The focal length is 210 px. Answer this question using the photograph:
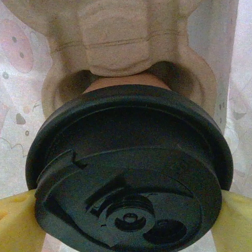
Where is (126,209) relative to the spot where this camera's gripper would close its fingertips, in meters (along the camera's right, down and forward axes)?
(-0.001, -0.006, -0.026)

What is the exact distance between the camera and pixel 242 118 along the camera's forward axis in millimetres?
107

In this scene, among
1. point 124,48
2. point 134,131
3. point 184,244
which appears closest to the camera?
point 134,131

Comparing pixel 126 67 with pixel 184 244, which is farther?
pixel 126 67

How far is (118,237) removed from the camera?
0.080 metres

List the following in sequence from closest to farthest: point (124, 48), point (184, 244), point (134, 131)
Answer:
point (134, 131), point (184, 244), point (124, 48)

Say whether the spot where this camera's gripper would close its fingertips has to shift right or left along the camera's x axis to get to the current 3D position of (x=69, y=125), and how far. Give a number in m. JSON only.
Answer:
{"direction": "left", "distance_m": 0.023}

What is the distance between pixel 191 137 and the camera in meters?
0.069

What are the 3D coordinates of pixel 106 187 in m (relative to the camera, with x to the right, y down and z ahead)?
(-0.006, 0.020, 0.067)

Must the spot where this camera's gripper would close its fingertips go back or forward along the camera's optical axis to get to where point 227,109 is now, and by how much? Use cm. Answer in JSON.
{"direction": "forward", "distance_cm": 2.4}

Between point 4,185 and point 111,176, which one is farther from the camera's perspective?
point 4,185

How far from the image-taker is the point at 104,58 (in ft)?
0.357

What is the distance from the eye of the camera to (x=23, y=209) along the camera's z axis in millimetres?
72

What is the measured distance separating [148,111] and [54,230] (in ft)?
0.194

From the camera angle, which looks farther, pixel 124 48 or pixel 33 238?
pixel 124 48

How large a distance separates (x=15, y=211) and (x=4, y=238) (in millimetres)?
11

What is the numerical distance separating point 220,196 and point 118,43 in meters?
0.083

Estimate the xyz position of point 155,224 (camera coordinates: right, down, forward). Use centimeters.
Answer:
(1.1, 3.9, 8.0)

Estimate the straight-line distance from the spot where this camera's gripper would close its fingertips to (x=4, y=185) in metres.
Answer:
0.061

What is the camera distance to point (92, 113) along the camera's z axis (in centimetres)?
7.4

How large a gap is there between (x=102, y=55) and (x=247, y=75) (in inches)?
2.84

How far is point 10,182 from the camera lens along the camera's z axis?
103mm

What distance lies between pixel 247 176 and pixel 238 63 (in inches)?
2.42

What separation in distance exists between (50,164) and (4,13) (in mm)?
86

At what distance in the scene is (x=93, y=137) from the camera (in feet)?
0.218

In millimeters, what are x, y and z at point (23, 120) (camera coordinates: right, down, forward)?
(-58, -3, 117)

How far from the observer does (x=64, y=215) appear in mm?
74
